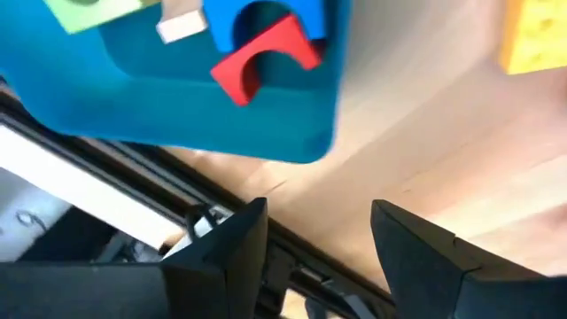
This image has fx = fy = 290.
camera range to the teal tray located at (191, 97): 204 millimetres
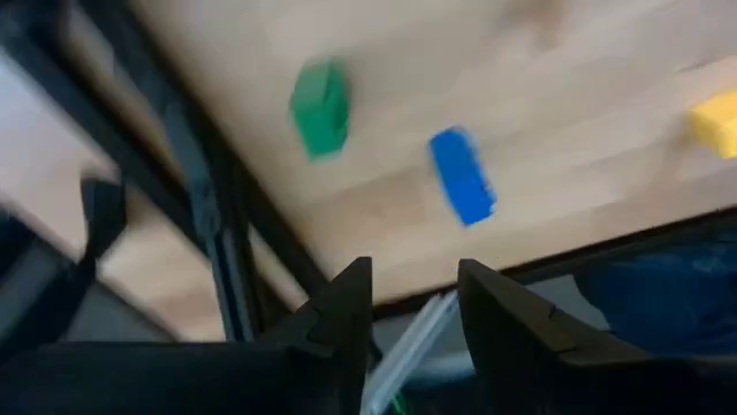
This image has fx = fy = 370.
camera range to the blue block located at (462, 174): 222 millimetres
